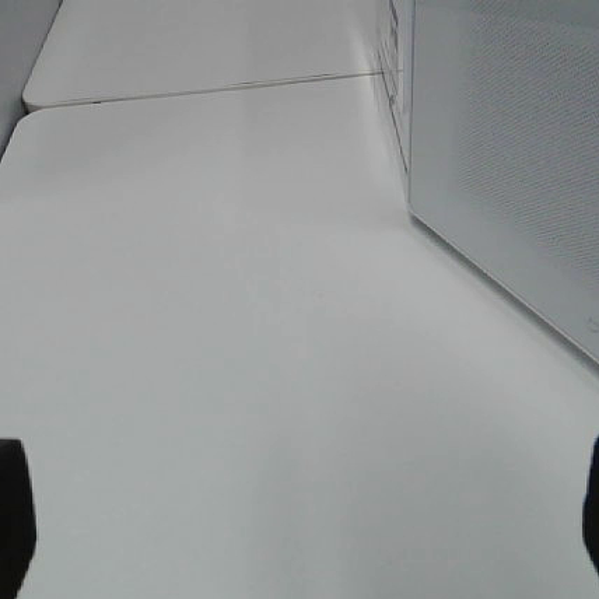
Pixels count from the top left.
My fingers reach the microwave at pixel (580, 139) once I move 14.0 centimeters to the right, 2.6 centimeters up and 25.6 centimeters forward.
